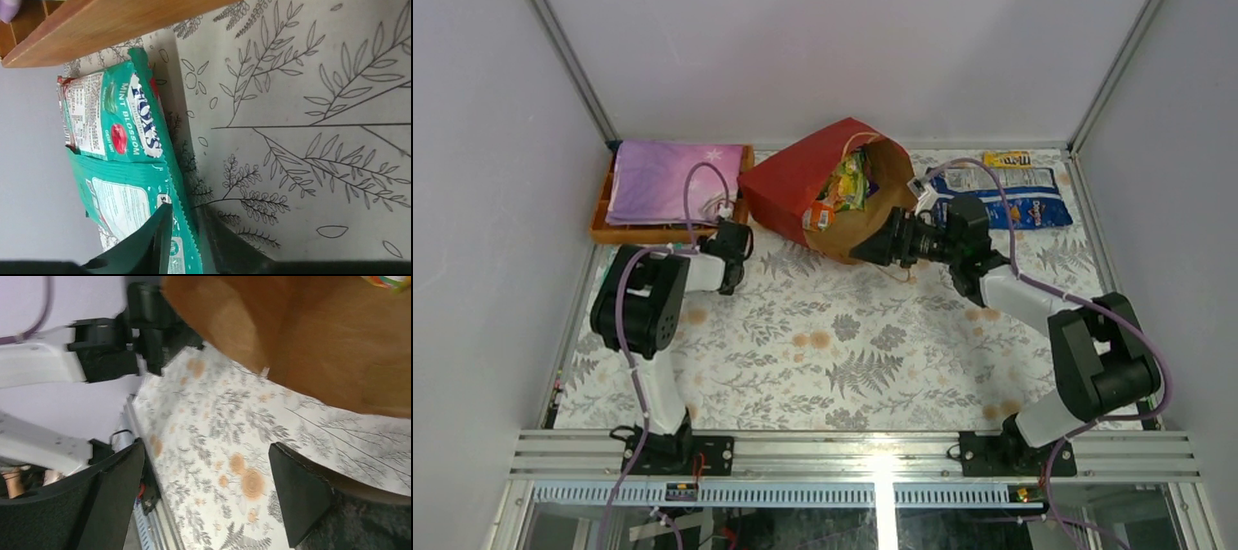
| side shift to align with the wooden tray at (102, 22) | 3.2 cm to the left. |
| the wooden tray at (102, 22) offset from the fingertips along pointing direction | 3.8 cm. |
